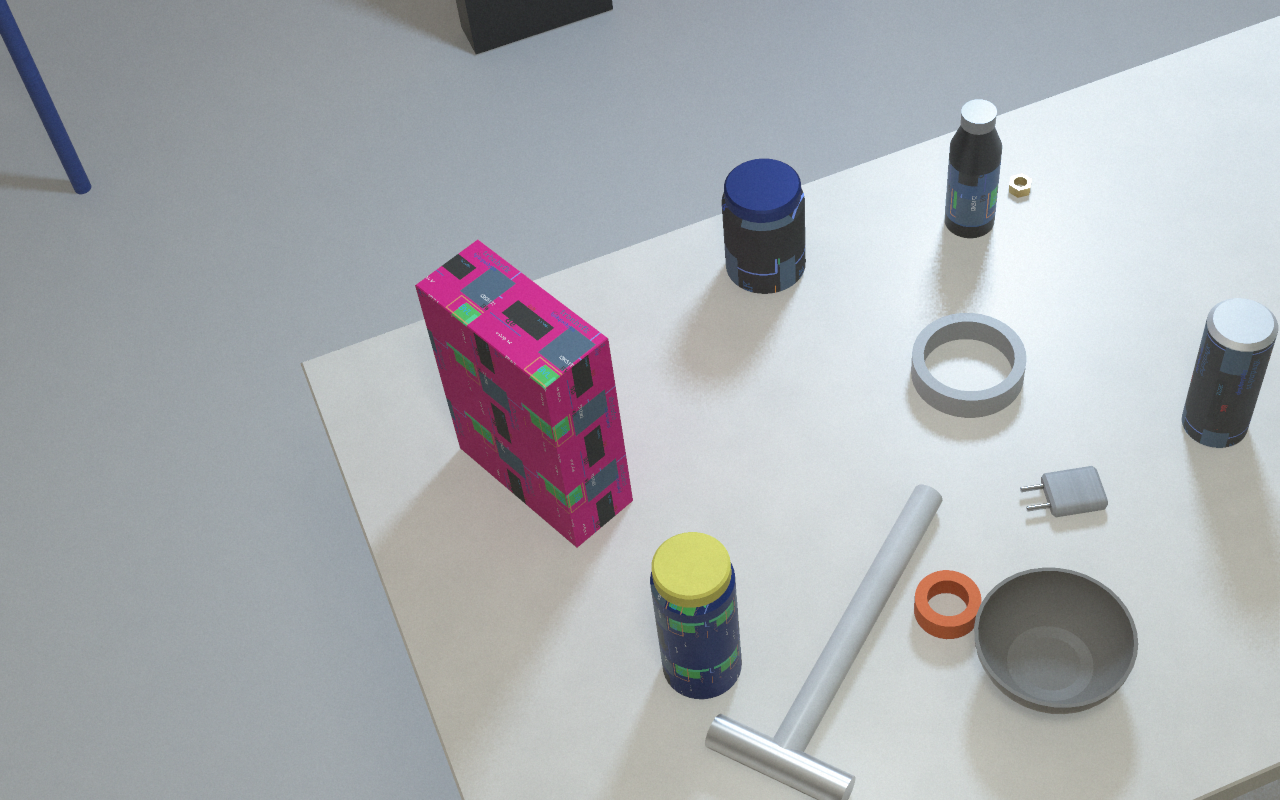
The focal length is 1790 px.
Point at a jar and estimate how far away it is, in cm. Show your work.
Pixel: (764, 226)
Endpoints: (762, 158), (765, 293)
Size in the image = √((765 - 762)² + (293 - 158)²) = 135 px
True size ≈ 12.1 cm
Depth = focal length · true size / size in the image = 1790 · 12.1 / 135 = 160.4 cm
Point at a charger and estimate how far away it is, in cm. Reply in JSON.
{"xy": [1070, 492], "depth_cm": 143.3}
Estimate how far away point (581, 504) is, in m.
1.422
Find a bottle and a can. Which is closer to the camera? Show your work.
Bottle: pixel (973, 172), depth ≈ 156.1 cm
Can: pixel (1229, 372), depth ≈ 138.4 cm
Comparison: 138.4 < 156.1
Closer: can
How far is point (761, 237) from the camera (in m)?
1.541
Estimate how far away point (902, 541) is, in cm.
140.5
